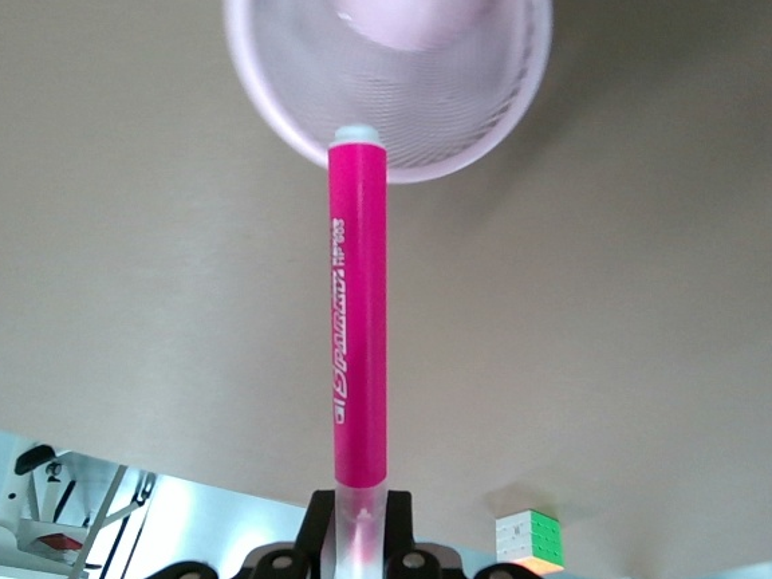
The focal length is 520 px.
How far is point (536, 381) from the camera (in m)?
0.432
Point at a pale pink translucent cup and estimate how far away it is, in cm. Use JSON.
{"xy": [389, 78], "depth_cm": 21.0}
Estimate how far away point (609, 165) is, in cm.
27.3
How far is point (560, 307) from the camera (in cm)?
36.0
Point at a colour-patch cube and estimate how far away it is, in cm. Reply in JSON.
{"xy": [528, 540], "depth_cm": 63.4}
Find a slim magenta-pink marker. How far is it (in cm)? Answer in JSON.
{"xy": [358, 314], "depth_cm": 13.0}
